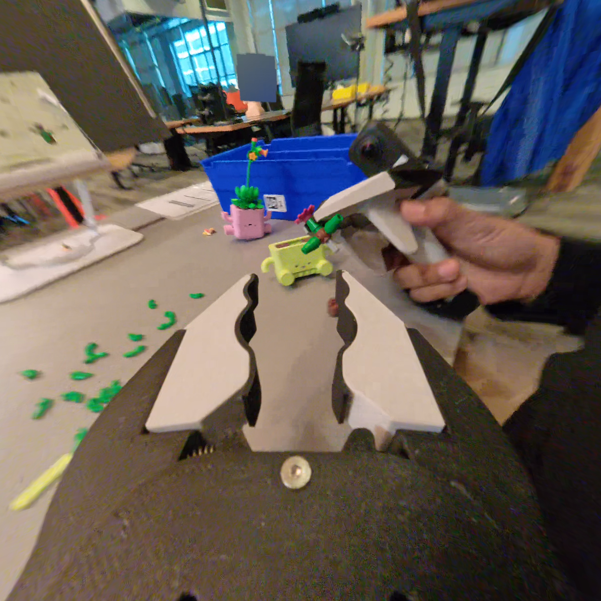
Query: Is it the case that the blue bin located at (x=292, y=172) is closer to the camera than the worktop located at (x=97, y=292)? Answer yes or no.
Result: No
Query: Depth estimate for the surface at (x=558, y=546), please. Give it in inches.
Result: 3.8 inches
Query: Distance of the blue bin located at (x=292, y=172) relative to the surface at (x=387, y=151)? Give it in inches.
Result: 7.2 inches
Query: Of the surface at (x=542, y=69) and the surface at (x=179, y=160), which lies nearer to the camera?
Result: The surface at (x=542, y=69)
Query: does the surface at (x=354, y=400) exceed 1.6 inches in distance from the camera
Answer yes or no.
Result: Yes
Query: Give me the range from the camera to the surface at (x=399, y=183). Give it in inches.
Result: 6.8 inches
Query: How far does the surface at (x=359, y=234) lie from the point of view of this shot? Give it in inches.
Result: 8.0 inches
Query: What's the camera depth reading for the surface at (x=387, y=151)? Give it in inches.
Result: 9.9 inches
